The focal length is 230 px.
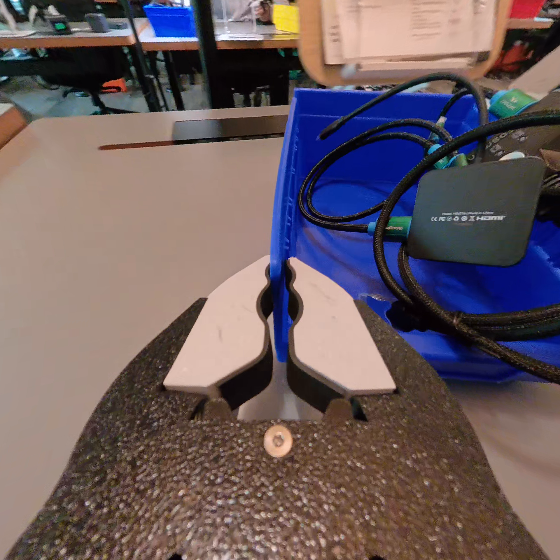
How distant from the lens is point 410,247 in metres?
0.159

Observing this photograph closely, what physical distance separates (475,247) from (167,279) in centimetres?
24.1

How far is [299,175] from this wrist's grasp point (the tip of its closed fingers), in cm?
20.4

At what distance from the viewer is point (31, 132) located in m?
0.432

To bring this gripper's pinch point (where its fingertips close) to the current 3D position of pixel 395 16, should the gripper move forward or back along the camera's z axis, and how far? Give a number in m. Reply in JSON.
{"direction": "forward", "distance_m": 0.188}

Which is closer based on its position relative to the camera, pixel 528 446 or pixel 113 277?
pixel 528 446

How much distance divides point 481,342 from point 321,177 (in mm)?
284

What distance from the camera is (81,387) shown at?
0.166m

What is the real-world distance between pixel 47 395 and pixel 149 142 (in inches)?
16.41

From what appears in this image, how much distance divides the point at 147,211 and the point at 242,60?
60.13 inches

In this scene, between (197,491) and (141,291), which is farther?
(141,291)

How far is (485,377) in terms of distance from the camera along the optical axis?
150 mm

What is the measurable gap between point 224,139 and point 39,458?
0.474m

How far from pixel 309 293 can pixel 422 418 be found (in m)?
0.054

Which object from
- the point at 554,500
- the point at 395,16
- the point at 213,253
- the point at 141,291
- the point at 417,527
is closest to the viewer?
the point at 417,527

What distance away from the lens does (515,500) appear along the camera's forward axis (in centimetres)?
13.3

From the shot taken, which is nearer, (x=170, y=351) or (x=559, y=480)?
(x=170, y=351)

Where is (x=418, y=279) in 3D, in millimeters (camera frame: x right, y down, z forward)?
(132, 0, 225)

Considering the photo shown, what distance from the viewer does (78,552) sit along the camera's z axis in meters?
0.036

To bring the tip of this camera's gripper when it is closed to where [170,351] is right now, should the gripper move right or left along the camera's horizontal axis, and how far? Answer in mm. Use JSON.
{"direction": "left", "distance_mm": 33}

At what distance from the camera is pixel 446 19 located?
0.346m

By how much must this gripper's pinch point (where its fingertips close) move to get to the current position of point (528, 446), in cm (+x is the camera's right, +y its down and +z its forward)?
(15.7, 11.6, 0.5)

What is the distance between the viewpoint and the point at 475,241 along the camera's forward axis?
13.6 centimetres

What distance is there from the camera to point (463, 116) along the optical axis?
0.880 feet

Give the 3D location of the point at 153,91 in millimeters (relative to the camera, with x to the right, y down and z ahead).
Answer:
(-677, -1011, 1261)

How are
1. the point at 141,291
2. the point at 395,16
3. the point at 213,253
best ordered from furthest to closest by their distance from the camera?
the point at 395,16 > the point at 213,253 > the point at 141,291

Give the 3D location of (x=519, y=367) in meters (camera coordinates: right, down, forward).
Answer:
(0.109, 0.040, 0.106)
